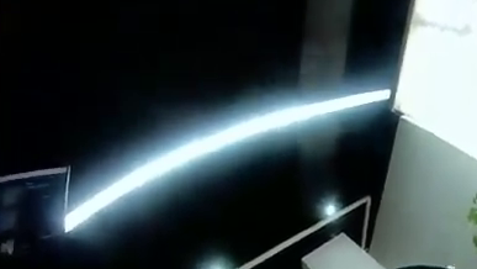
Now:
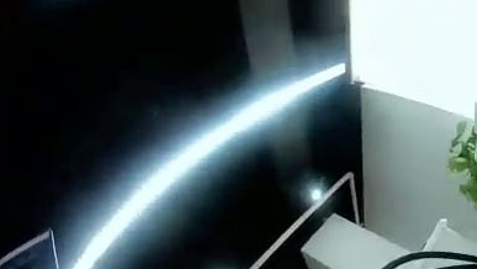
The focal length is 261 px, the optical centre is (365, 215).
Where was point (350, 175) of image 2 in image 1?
[368, 200]
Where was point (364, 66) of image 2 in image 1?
[409, 97]
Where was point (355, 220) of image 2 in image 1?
[361, 244]
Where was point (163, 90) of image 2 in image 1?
[211, 67]
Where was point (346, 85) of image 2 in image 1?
[387, 112]
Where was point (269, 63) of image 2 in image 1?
[319, 72]
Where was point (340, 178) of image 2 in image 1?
[358, 200]
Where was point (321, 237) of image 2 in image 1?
[324, 252]
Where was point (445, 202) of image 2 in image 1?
[455, 250]
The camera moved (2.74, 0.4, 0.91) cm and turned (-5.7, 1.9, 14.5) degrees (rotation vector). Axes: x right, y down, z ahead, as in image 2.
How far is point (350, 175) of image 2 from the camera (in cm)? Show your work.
Match in image 1: (368, 200)
Lens distortion: small
With the camera's turn undone = (368, 200) rotated by (5.7, -1.9, -14.5) degrees = (352, 175)
Parallax in x = 352 - 350 = 2 px, too small to triangulate
Depth: about 393.7 cm
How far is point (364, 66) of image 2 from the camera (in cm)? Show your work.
Match in image 1: (409, 97)
Lens distortion: too large to triangulate
Depth: about 272.0 cm
